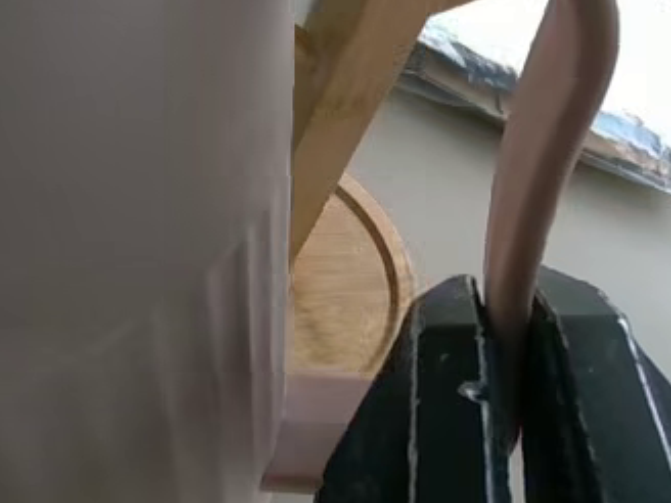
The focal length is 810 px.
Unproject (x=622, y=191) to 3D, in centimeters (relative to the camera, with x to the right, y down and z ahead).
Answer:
(14.8, -3.1, 41.3)

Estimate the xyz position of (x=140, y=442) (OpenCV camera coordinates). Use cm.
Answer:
(-1.9, 1.9, 8.8)

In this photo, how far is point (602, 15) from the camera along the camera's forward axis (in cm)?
6.3

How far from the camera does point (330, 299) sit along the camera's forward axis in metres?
0.263

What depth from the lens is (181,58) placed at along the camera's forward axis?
67 millimetres

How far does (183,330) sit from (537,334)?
34 mm

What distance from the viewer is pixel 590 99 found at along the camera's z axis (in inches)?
2.69

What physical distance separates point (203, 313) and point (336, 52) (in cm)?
9.6

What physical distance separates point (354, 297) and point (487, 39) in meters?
0.191

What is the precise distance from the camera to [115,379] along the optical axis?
0.080 m

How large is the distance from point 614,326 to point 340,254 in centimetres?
19.0

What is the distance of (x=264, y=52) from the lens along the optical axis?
0.074 meters

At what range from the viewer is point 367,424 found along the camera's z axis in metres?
0.072

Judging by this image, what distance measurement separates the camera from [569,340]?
0.241 feet

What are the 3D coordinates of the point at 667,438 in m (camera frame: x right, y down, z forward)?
(0.027, 0.015, 0.065)

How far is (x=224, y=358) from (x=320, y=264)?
0.567 ft

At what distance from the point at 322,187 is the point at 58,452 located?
4.74 inches

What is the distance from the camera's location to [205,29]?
6.7 cm
